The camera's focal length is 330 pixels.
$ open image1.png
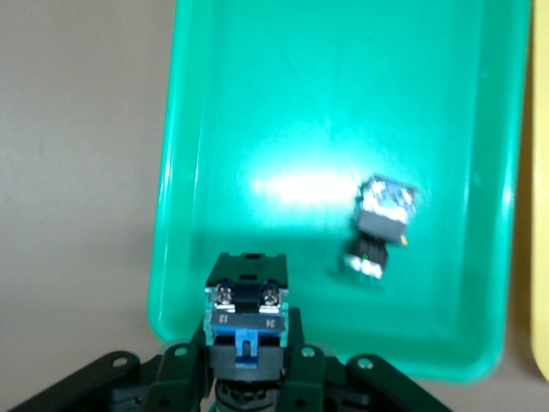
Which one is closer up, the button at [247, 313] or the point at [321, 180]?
The button at [247, 313].

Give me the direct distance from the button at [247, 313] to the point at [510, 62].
~9.9 inches

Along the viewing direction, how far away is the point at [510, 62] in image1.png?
Maybe 9.1 inches.

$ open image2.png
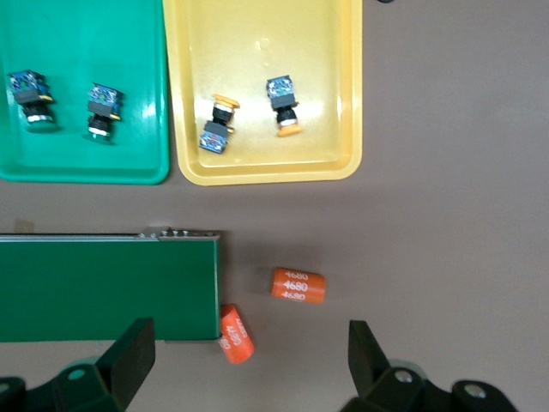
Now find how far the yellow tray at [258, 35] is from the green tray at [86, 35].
About 9.5 inches.

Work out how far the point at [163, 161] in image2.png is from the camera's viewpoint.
It's 18.9 inches away.

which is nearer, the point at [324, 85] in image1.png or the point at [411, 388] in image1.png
Pretty sure it's the point at [411, 388] in image1.png.

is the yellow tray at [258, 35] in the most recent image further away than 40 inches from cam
No.

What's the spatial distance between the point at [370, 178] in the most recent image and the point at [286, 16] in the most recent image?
I get 10.5 inches.

